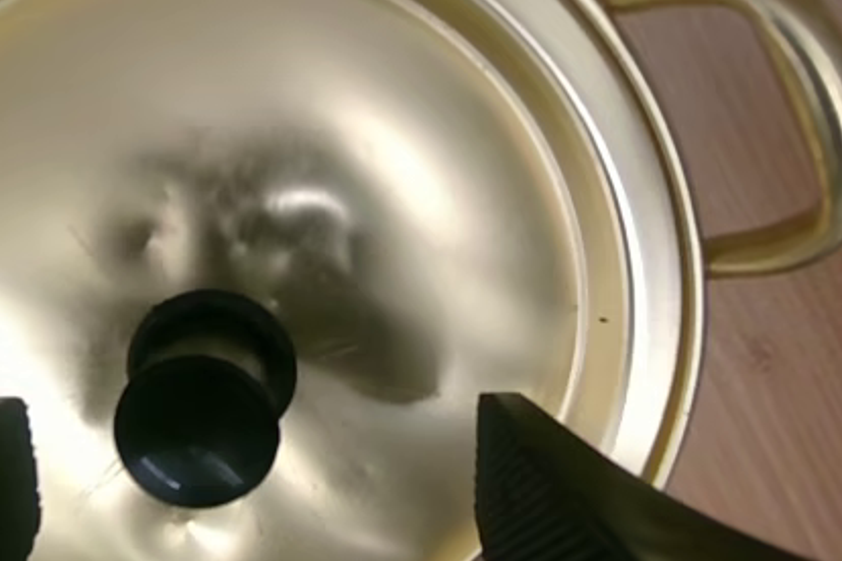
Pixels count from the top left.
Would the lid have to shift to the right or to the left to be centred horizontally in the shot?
right
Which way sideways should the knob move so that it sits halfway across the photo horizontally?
right
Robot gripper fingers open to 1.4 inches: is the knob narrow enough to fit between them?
Yes
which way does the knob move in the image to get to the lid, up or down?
up
